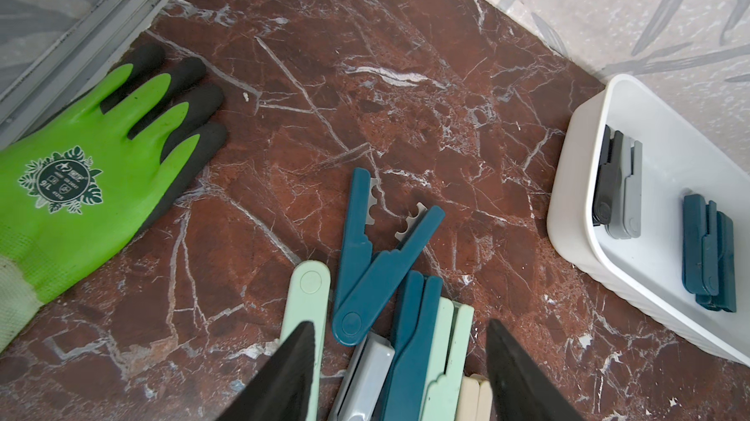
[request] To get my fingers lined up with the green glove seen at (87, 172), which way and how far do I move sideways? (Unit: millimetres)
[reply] left by 221 mm
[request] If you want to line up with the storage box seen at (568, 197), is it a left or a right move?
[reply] right
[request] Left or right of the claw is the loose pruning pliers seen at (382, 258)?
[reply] left
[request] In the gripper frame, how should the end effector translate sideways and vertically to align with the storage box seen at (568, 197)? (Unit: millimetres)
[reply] right by 191 mm, down by 74 mm
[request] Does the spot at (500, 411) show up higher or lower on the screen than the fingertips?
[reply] lower
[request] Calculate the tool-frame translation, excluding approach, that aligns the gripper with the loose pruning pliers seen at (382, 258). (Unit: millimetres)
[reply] left by 15 mm, down by 83 mm
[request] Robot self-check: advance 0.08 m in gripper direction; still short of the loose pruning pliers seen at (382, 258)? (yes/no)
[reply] yes
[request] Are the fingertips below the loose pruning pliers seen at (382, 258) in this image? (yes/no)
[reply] yes
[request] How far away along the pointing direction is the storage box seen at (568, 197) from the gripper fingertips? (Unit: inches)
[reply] about 8.3 in
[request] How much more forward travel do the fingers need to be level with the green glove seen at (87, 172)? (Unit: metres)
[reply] about 0.117 m
